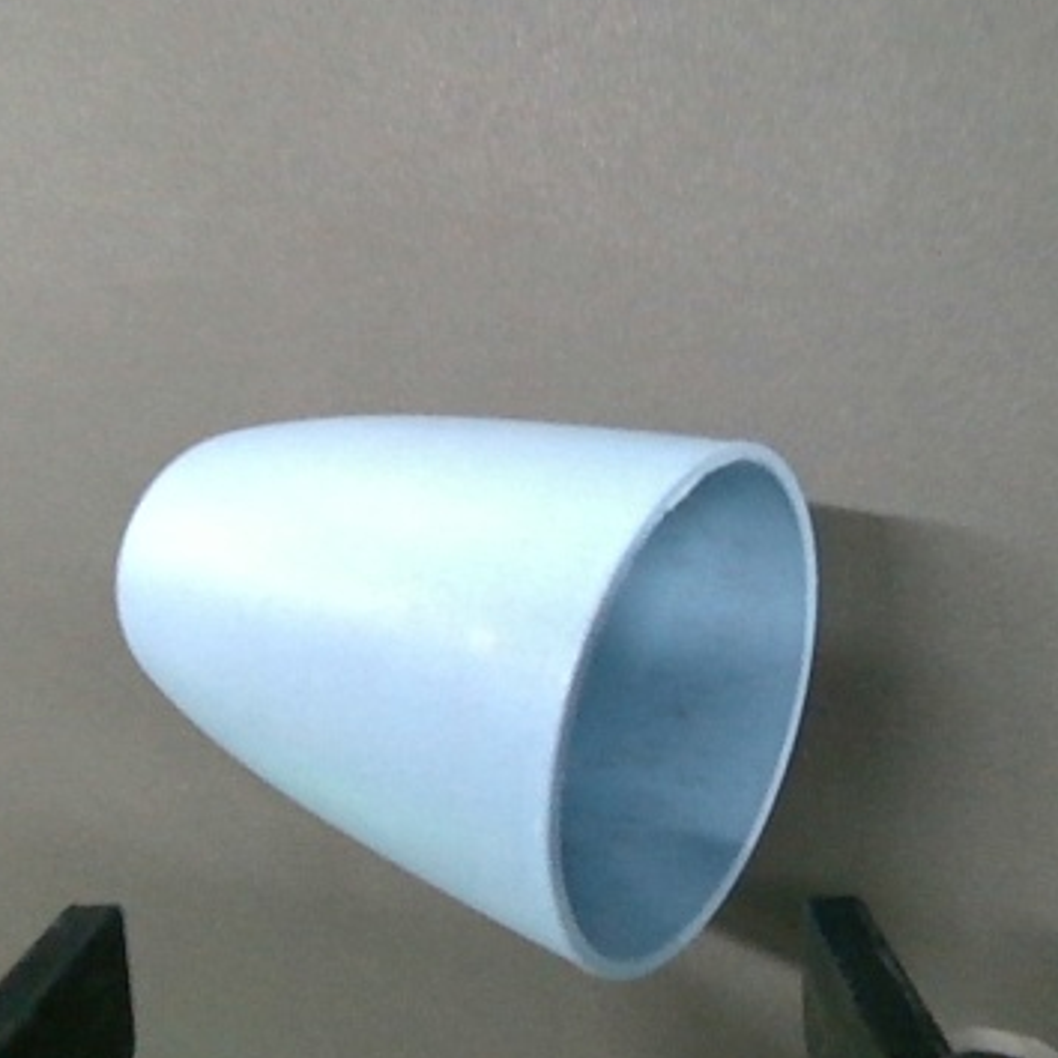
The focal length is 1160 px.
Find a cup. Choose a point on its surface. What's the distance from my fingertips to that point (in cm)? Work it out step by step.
Where the fingertips would meet: at (471, 976), depth ≈ 16.4 cm
Cup: at (512, 647), depth ≈ 13.3 cm
Ahead = object depth − fingertip depth = 13.3 − 16.4 = -3.1 cm
Right of the fingertips ≈ 0.7 cm
Down from the fingertips ≈ -5.0 cm
Total distance = √(ahead² + right² + down²) = √((-3.1)² + 0.7² + (-5.0)²) = 5.9 cm
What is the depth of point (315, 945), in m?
0.262
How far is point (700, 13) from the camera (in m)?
0.205
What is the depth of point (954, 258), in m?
0.186
